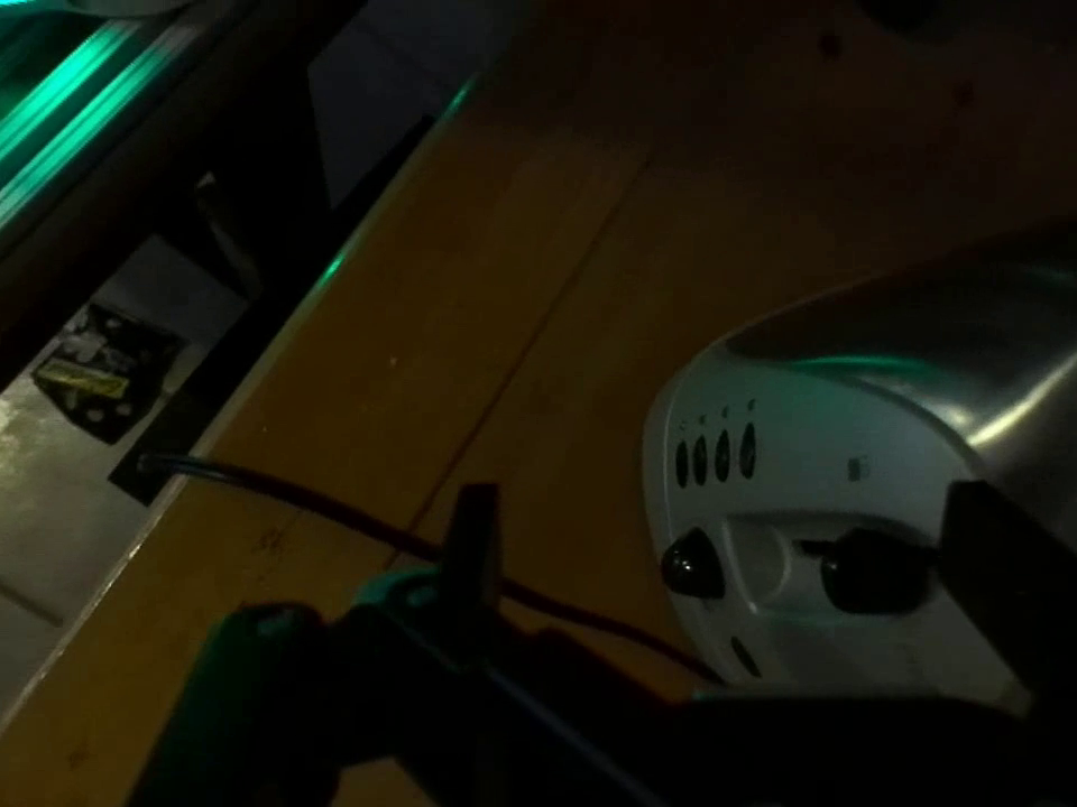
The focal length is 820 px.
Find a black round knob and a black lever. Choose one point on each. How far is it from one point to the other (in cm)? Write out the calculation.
Black round knob: pixel (696, 565), depth ≈ 27.3 cm
Black lever: pixel (874, 571), depth ≈ 19.7 cm
Difference in the image plane ≈ 3.4 cm
Depth difference = 27.3 − 19.7 = 7.6 cm
Distance = √(difference in the image plane² + depth difference²) = √(3.4² + 7.6²) = 8.3 cm
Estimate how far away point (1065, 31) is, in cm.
43.2
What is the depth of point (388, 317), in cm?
32.9
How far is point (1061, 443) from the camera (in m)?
0.186
